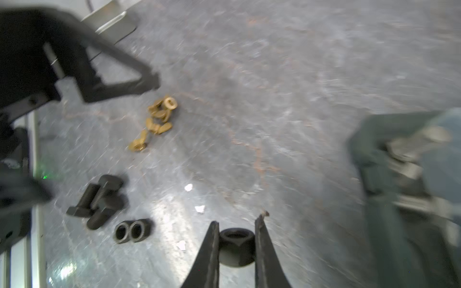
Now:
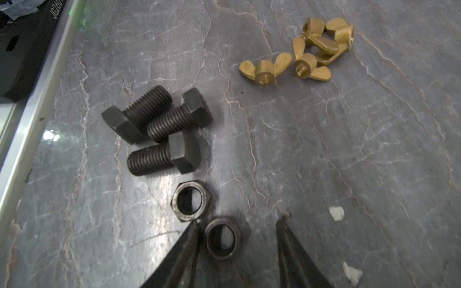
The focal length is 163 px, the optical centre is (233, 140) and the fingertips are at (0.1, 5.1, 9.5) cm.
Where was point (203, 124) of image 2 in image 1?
[119, 186]
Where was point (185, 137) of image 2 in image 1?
[105, 199]
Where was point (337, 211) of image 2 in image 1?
[188, 186]
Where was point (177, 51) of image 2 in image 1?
[97, 158]
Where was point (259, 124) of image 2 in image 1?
[146, 169]
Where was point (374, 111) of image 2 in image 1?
[195, 129]
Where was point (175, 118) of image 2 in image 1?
[100, 193]
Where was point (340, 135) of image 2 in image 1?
[182, 150]
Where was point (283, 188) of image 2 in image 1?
[163, 192]
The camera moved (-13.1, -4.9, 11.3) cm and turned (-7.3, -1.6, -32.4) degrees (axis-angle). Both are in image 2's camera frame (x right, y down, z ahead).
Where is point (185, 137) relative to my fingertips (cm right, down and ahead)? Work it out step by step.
Match in image 1: (105, 199)
Lens distortion: small
Corrected for the turn = (105, 199) rotated by (7.3, 1.6, 32.4) degrees = (107, 104)
Shift in x = 107 - 185 = -78 px
Pixels from centre = 107 - 233 = -126 px
Depth = (focal length * move right - pixels from centre * move ahead) / shift = (163 * (-13.1) - (-126) * 11.3) / (-78) = (-2135.3 - (-1423.8)) / (-78) = -711.5 / (-78) = 9.1 cm
Right of the camera = (x - centre x) * depth / focal length = (185 - 233) * 9.1 / 163 = -2.7 cm
Down from the camera = (y - centre y) * depth / focal length = (137 - 140) * 9.1 / 163 = -0.2 cm
From the fingertips = (right, down, depth) - fingertips = (-2.7, -0.2, 9.1) - (0.1, 5.1, 9.5) = (-2.8, -5.3, -0.4) cm
Would closing now pinch that exact spot? no
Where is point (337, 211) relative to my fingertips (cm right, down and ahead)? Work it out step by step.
Match in image 1: (188, 186)
Lens distortion: small
Corrected for the turn = (188, 186) rotated by (7.3, 1.6, 32.4) degrees = (182, 136)
Shift in x = 182 - 337 = -155 px
Pixels from centre = 182 - 233 = -51 px
Depth = (focal length * move right - pixels from centre * move ahead) / shift = (163 * (-13.1) - (-51) * 11.3) / (-155) = (-2135.3 - (-576.3)) / (-155) = -1559 / (-155) = 10.1 cm
Right of the camera: about 6.5 cm
Down from the camera: about 4.1 cm
From the fingertips = (right, down, depth) - fingertips = (6.5, 4.1, 10.1) - (0.1, 5.1, 9.5) = (6.4, -1.0, 0.6) cm
Would closing now pinch that exact spot? no
